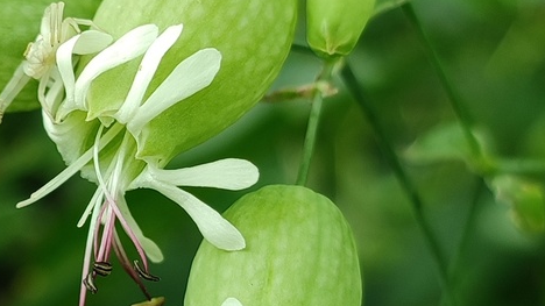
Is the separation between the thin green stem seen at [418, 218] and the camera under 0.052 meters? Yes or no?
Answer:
no
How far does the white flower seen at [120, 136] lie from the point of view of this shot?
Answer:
0.098 meters
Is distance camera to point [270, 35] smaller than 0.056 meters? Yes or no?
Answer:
no
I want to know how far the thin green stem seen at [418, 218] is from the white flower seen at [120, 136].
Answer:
0.020 meters
